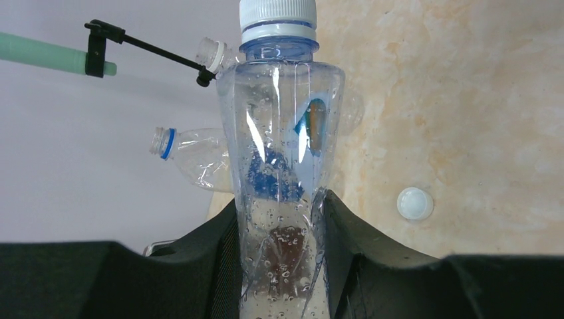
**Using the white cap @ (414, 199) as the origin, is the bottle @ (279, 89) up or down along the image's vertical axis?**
up

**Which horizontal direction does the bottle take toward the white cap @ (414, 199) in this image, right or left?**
right

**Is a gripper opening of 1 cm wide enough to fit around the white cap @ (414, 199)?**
no

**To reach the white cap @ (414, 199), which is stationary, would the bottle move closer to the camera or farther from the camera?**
farther

